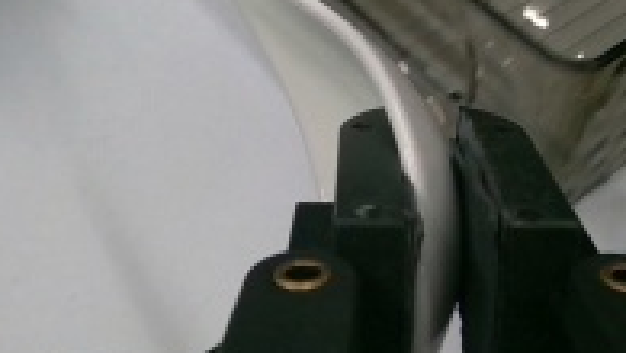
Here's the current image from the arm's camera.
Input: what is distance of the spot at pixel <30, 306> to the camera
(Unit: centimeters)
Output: 23.5 cm
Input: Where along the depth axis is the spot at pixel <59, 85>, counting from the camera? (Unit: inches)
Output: 11.5 in
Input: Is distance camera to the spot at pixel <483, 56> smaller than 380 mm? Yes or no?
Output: yes
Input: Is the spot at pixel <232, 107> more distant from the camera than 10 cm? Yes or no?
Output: yes
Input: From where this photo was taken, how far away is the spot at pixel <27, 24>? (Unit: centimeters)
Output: 31.6 cm
